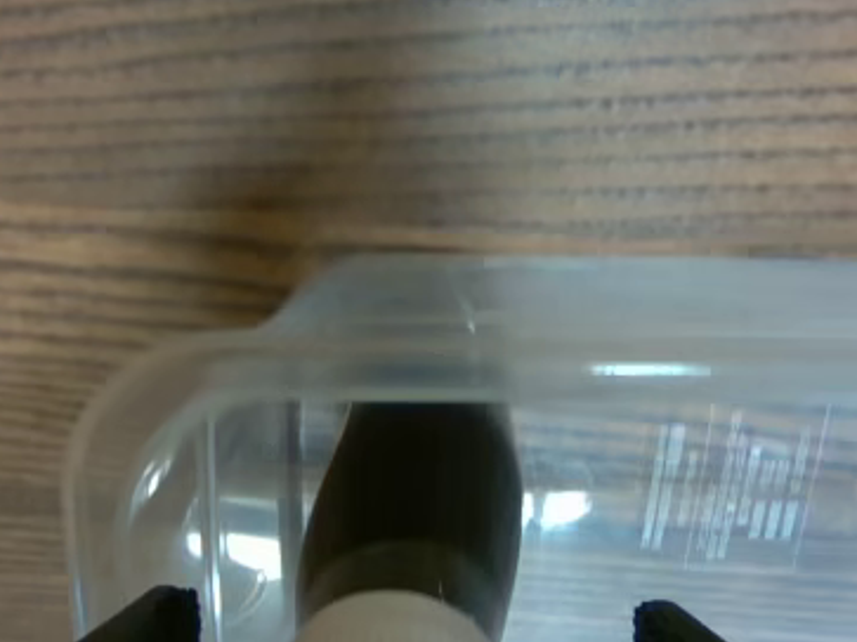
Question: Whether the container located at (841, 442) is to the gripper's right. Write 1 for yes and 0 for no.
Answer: 1

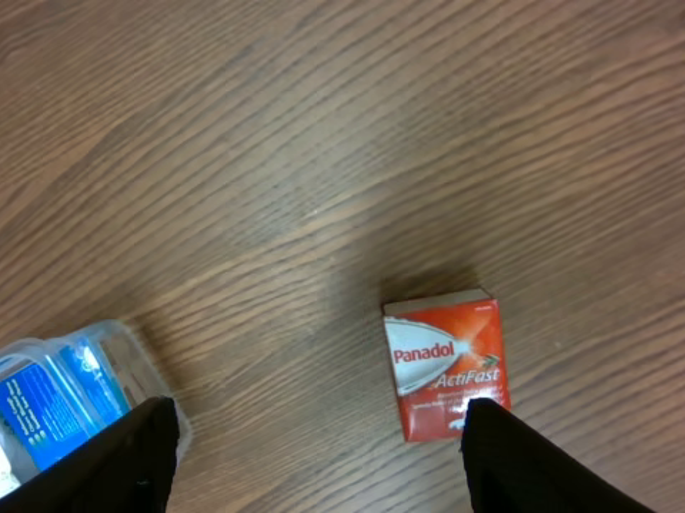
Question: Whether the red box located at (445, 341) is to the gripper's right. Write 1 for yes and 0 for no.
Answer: 1

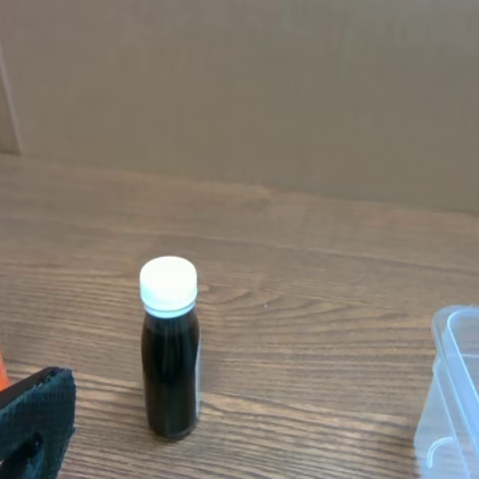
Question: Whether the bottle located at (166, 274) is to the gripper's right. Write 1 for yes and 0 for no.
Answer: 0

